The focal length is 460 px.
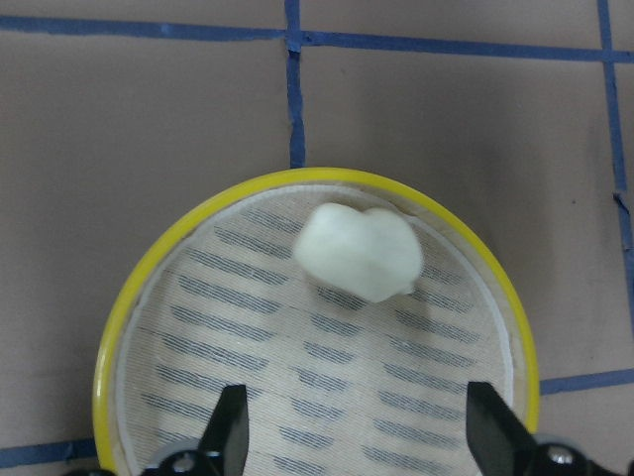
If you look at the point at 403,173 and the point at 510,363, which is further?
the point at 403,173

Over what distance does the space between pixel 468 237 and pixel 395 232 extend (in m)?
0.04

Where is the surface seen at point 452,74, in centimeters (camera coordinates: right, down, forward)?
(9.2, -11.5, 31.9)

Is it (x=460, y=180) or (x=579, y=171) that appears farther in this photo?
(x=579, y=171)

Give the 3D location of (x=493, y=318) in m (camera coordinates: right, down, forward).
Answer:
(0.102, 0.046, 0.269)

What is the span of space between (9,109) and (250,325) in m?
0.18

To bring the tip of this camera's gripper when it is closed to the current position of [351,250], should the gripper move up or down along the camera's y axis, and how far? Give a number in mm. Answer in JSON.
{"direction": "up", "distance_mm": 52}

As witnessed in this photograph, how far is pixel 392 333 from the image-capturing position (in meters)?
0.28

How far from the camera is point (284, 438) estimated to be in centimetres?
25.8

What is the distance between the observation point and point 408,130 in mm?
309

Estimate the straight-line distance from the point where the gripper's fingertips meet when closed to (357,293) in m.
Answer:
0.10

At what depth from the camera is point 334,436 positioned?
26.2cm

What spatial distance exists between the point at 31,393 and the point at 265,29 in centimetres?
25.5

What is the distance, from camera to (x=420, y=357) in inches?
10.89

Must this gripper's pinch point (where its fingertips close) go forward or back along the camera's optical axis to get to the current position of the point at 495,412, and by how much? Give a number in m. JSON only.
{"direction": "back", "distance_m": 0.030}

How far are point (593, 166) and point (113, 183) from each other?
1.083 feet

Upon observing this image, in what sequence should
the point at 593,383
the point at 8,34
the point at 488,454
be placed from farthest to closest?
the point at 593,383, the point at 8,34, the point at 488,454

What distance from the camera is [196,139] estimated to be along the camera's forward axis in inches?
11.02

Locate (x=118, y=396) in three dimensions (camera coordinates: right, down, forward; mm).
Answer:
(-104, 80, 236)

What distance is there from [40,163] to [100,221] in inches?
1.84

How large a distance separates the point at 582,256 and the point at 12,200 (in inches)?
14.56

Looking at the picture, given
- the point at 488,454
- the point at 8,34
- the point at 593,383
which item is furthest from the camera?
the point at 593,383

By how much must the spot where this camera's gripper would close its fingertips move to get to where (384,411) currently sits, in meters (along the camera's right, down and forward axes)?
(0.026, 0.043, 0.109)

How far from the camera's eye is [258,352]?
0.26 meters

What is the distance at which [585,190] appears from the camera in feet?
1.10

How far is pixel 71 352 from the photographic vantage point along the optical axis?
25.7 centimetres
